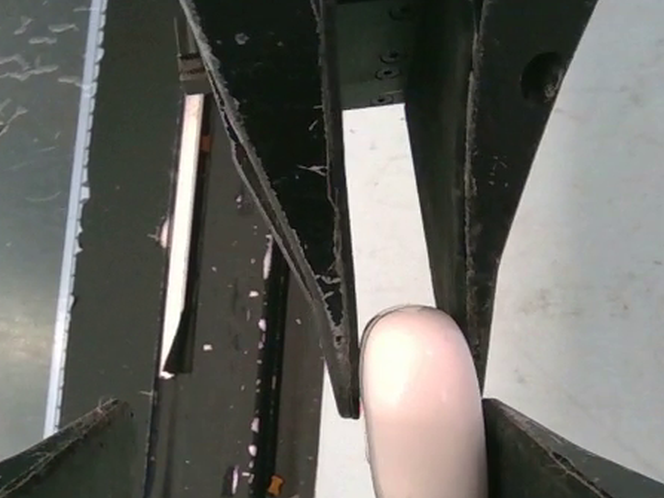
> I need to line up with the white earbud at <418, 376>. How far sideways? Give it in mm. Answer in a sentence.
The lateral offset of the white earbud at <418, 376> from the gripper fingertips is 23 mm to the right.
